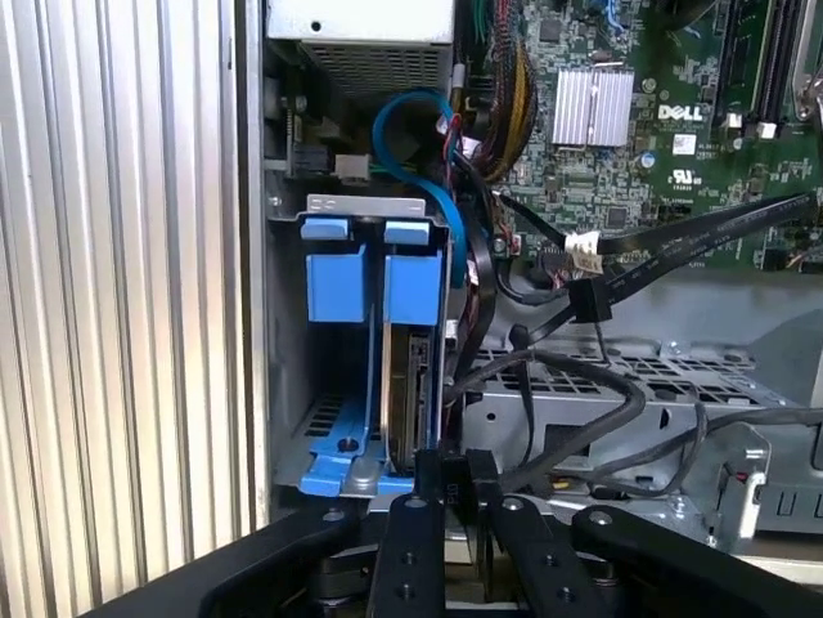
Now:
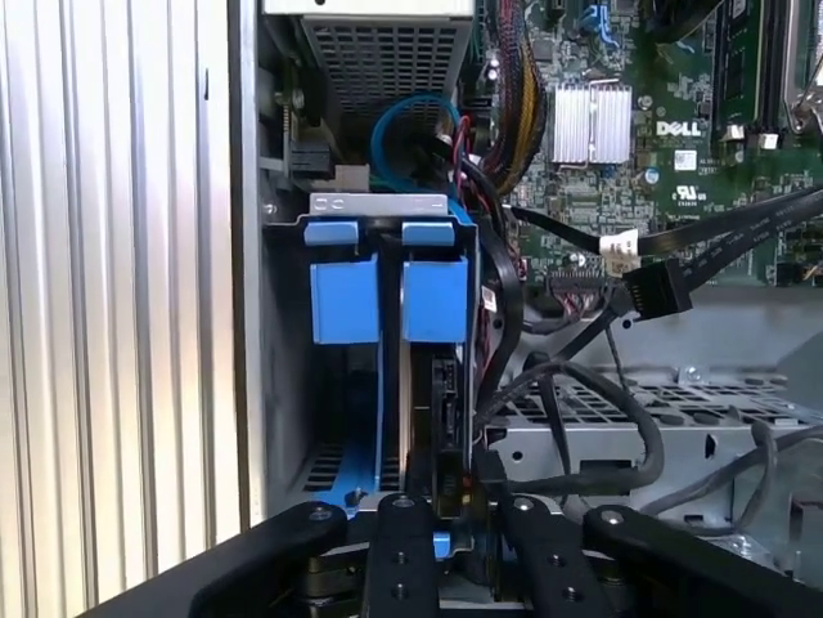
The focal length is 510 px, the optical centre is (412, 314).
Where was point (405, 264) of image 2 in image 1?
[387, 258]
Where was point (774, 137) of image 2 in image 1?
[773, 126]
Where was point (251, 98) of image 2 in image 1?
[255, 114]
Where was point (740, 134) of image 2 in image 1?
[737, 123]
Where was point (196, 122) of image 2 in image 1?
[219, 92]
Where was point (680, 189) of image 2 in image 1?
[677, 173]
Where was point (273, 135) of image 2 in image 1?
[279, 136]
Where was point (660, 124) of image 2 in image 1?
[662, 107]
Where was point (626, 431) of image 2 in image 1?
[589, 402]
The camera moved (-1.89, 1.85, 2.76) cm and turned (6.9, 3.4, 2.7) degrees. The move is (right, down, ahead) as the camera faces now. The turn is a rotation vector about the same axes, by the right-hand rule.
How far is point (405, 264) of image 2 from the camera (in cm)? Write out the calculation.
Match in image 1: (387, 258)
Lens distortion: small
Without the rotation = (387, 258) rotated by (-6.9, -3.4, -2.7) degrees = (356, 321)
Parallax in y = 321 - 264 = 57 px
Pixels from centre = 321 - 314 = 7 px
Depth = (focal length × move down - pixels from centre × move ahead) / parallax = (510 × 1.85 - 7 × 2.76) / 57 = (943.5 - 19.32) / 57 = 924.18 / 57 = 16.2 cm
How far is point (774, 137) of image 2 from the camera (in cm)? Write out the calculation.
Match in image 1: (773, 126)
Lens distortion: small
Without the rotation = (773, 126) rotated by (-6.9, -3.4, -2.7) degrees = (710, 184)
Parallax in x = 710 - 774 = -64 px
Pixels from centre = 710 - 412 = 298 px
Depth = (focal length × move right - pixels from centre × move ahead) / parallax = (510 × (-1.89) - 298 × 2.76) / (-64) = (-963.9 - 822.48) / (-64) = -1786.38 / (-64) = 27.9 cm
